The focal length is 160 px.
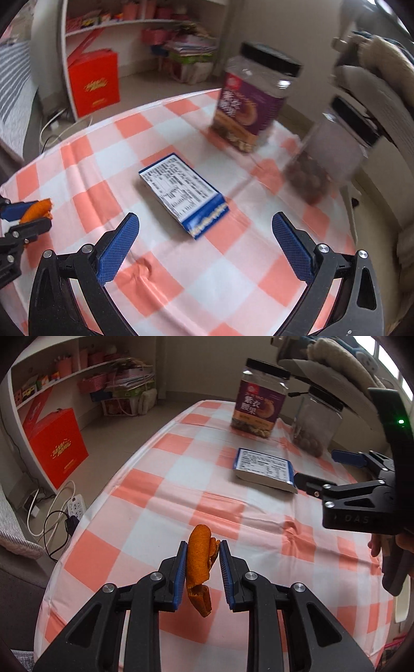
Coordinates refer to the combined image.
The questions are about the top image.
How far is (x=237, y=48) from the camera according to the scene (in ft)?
3.120

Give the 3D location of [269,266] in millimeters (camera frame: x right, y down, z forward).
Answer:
(75, 118, 162)

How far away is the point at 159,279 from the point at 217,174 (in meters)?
0.158

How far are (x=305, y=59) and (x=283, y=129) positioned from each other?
2.632ft

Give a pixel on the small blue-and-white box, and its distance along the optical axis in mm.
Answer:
(184, 190), 185 mm

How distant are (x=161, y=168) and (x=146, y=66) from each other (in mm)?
1285

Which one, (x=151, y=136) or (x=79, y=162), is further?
(x=151, y=136)

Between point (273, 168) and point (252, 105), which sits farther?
point (273, 168)

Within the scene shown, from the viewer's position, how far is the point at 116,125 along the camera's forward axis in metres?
0.260

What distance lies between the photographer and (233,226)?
0.188 m

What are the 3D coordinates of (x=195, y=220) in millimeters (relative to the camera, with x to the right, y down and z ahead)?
(-12, 54, 163)

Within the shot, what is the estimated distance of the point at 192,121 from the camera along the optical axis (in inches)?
11.87

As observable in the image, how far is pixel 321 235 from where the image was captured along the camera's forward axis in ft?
0.642

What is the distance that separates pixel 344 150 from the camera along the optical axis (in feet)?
0.538

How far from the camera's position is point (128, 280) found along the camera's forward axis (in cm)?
12.4

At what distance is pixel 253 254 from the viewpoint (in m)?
0.170

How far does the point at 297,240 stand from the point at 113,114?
864 millimetres

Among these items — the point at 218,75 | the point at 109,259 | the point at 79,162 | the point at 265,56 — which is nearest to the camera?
the point at 109,259
